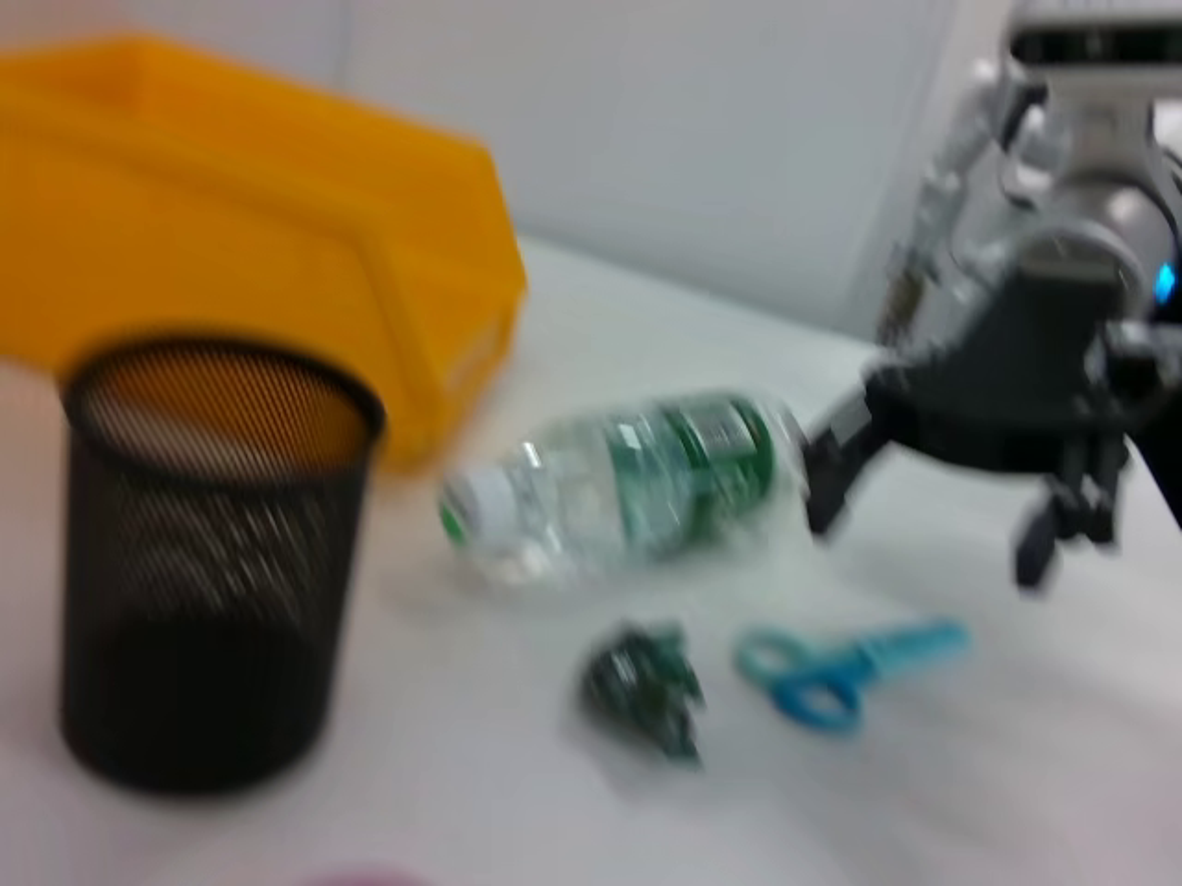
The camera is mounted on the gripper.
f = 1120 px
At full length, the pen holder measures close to 12.7 cm.
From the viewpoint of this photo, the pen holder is 27.8 cm away.
